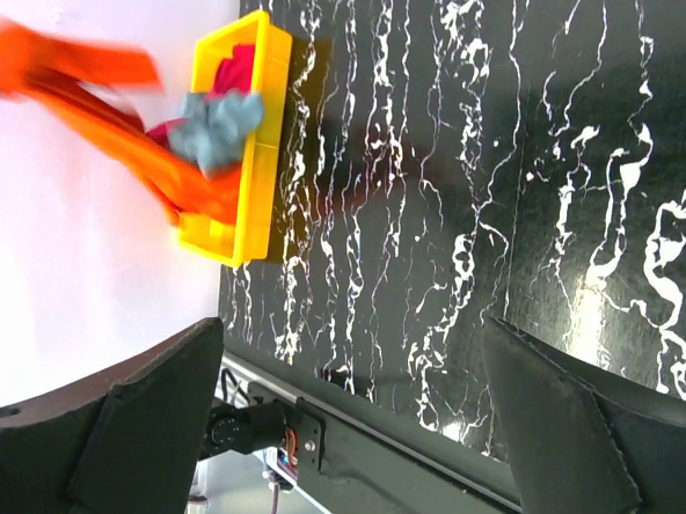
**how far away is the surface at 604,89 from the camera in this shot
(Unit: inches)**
approximately 13.6 inches

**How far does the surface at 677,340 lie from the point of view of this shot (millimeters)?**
approximately 301 millimeters

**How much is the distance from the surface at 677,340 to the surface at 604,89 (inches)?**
approximately 7.7 inches

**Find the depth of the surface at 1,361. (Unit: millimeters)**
approximately 705 millimeters

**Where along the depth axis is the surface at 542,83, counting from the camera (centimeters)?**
approximately 38.4 centimeters

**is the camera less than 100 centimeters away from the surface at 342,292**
yep

